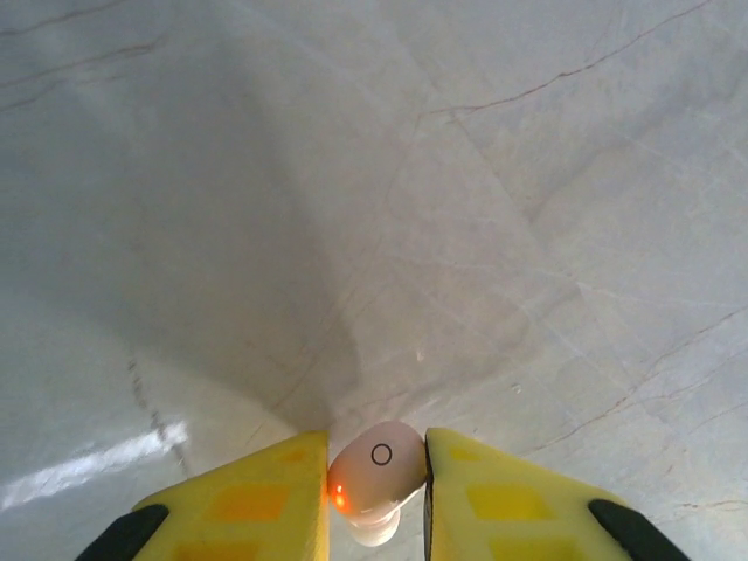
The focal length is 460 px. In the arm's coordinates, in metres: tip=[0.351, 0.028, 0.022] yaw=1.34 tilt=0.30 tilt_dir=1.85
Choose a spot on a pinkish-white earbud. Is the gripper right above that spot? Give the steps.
Pinkish-white earbud: at (380, 462)
Spot straight below the gripper: (375, 455)
Error right in the image ≈ -0.001 m
Error up in the image ≈ 0.004 m
Image right, in the arm's axes = (cos(yaw), sin(yaw)) = (cos(1.34), sin(1.34)) = (0.229, 0.973)
Image up, in the arm's axes = (-sin(yaw), cos(yaw)) = (-0.973, 0.229)
Move = error right * image right + error up * image up = -0.001 * (0.229, 0.973) + 0.004 * (-0.973, 0.229) = (-0.004, 0.000) m
Target = tip + move = (0.351, 0.028) + (-0.004, 0.000) = (0.347, 0.028) m
Length of the move = sqrt((-0.004)^2 + 0.000^2) = 0.004 m
Lined up (within 0.02 m)? 0.004 < 0.02, so yes
